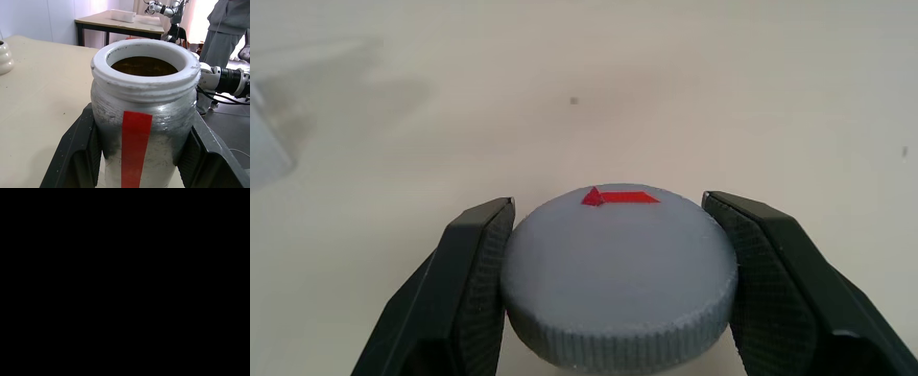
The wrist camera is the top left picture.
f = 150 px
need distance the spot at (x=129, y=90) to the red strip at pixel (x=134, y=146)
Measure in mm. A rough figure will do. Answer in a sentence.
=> The distance of the spot at (x=129, y=90) from the red strip at pixel (x=134, y=146) is about 23 mm.
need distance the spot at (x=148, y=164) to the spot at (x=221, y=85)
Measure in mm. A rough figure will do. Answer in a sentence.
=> The distance of the spot at (x=148, y=164) from the spot at (x=221, y=85) is about 350 mm.
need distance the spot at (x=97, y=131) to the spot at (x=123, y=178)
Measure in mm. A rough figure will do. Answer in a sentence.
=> The distance of the spot at (x=97, y=131) from the spot at (x=123, y=178) is about 27 mm.
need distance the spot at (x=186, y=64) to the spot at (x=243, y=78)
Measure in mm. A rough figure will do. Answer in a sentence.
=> The distance of the spot at (x=186, y=64) from the spot at (x=243, y=78) is about 357 mm.
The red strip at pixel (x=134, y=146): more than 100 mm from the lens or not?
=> nope
